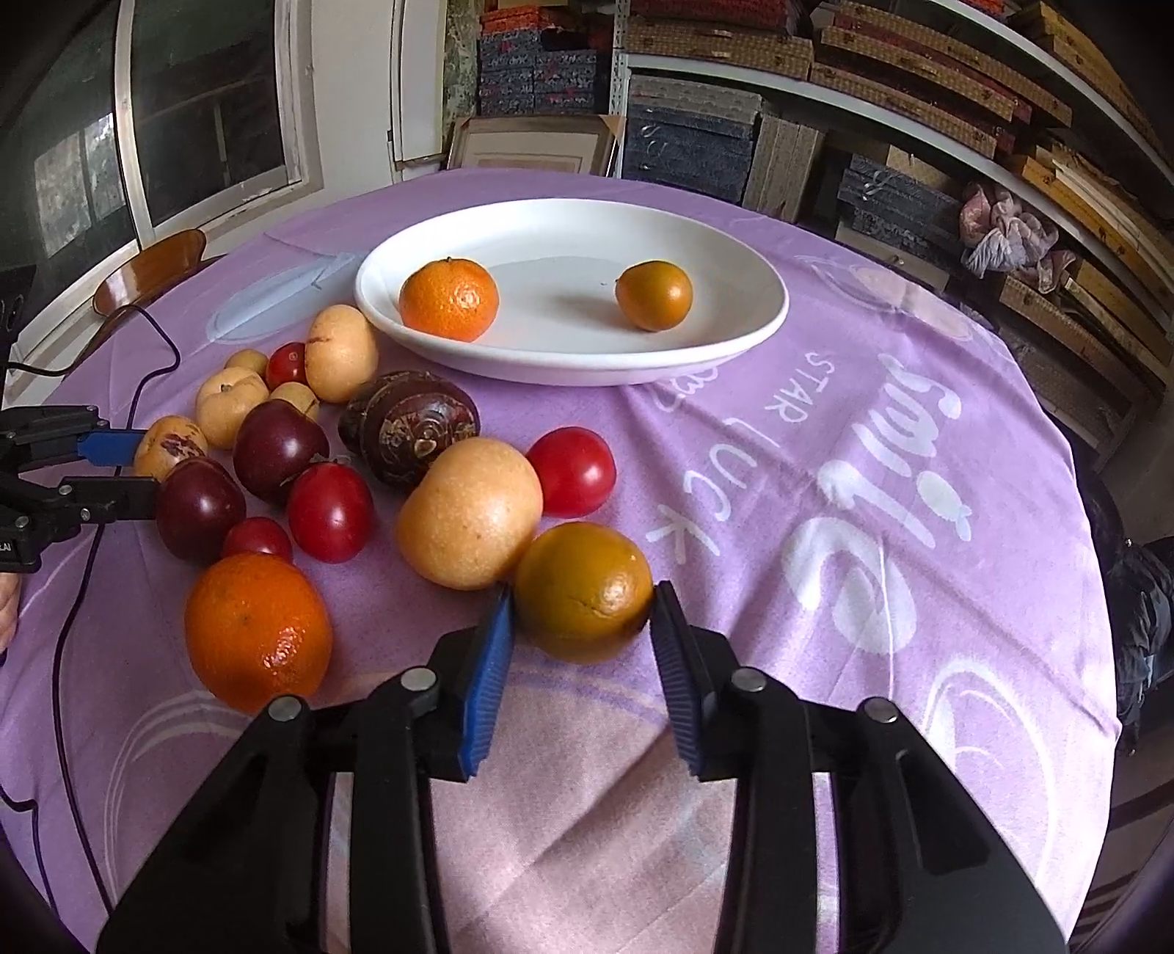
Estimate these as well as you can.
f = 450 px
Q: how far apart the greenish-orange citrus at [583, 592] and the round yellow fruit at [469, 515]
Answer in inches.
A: 1.4
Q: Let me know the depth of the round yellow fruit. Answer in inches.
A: 4.5
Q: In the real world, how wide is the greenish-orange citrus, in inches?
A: 1.4
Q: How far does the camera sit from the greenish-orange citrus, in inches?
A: 4.2
